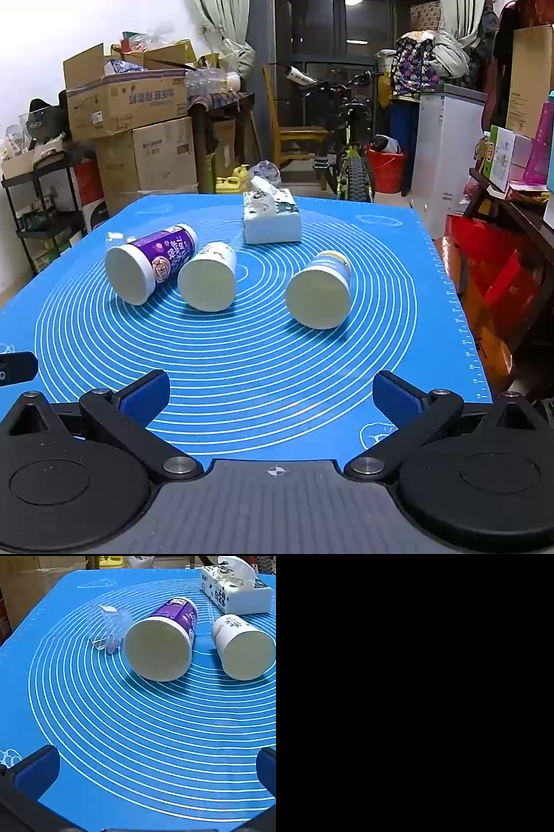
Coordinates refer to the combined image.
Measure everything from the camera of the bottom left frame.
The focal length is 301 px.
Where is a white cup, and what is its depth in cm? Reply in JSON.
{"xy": [242, 646], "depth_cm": 34.5}
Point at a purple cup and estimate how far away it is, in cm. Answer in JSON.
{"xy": [164, 638], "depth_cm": 33.7}
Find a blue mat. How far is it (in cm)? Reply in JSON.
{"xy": [160, 736], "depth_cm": 30.3}
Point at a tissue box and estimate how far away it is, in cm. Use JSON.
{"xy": [238, 592], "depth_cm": 47.9}
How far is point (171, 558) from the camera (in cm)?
227.5
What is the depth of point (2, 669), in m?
0.397
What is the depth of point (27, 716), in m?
0.324
